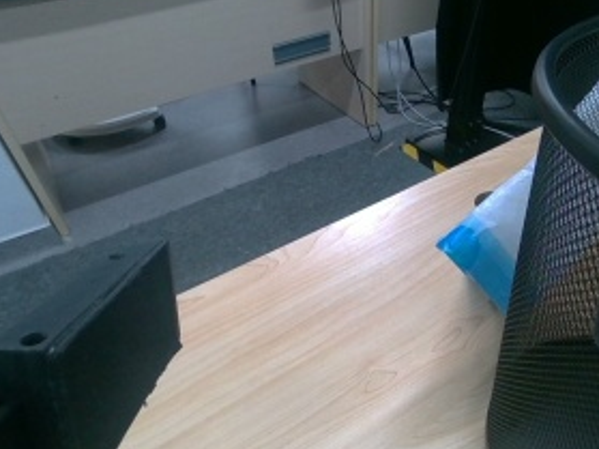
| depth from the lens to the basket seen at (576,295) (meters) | 0.17 |
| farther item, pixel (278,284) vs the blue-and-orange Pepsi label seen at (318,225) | Not in this picture |
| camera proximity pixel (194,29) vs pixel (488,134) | pixel (194,29) |
